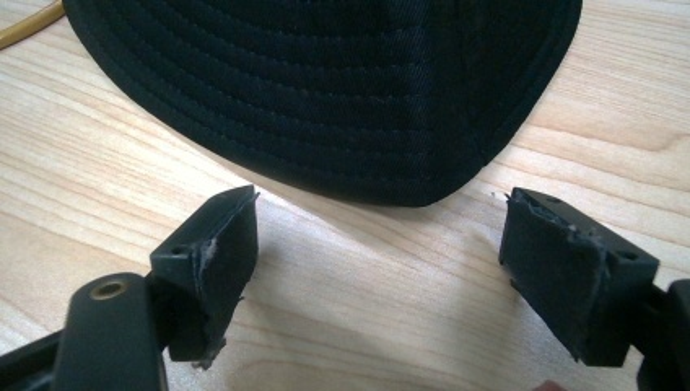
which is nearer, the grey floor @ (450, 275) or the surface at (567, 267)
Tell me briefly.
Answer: I can't spot any grey floor.
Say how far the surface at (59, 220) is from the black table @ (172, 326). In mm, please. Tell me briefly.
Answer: There isn't a black table in this view.
So how far is the wooden table @ (98, 163) from the surface at (379, 261), in mm? Tell me briefly.
Answer: About 103 mm, straight-line.
